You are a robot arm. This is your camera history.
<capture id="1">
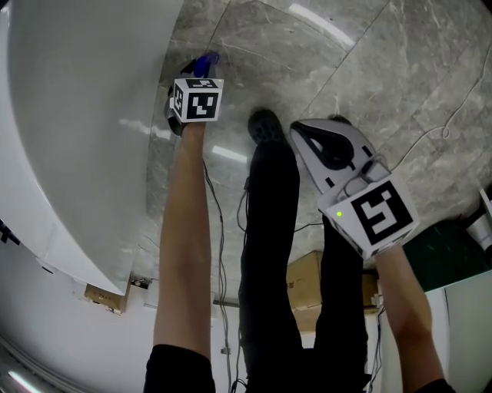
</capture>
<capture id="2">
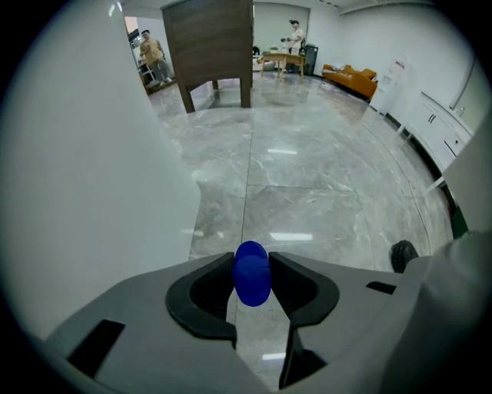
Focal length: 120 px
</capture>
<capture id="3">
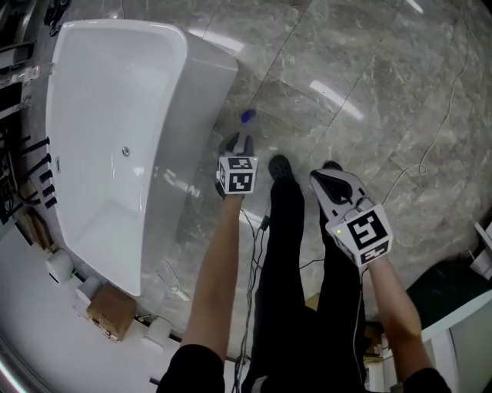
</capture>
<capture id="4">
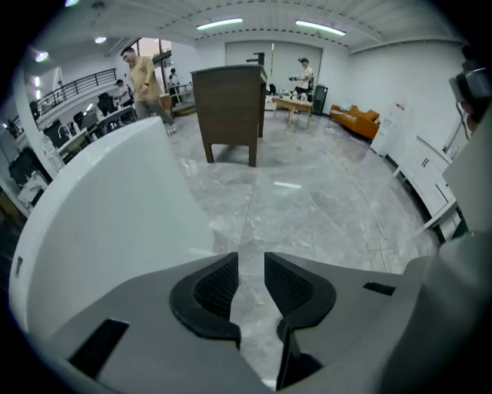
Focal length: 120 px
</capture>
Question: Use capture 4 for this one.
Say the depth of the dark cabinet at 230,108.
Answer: 0.682 m

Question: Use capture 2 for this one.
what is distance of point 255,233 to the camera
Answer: 0.293 m

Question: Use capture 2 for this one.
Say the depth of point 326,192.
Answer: 0.346 m

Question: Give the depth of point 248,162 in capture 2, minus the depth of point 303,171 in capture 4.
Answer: -0.591 m

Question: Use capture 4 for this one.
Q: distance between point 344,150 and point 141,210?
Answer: 2.223 m

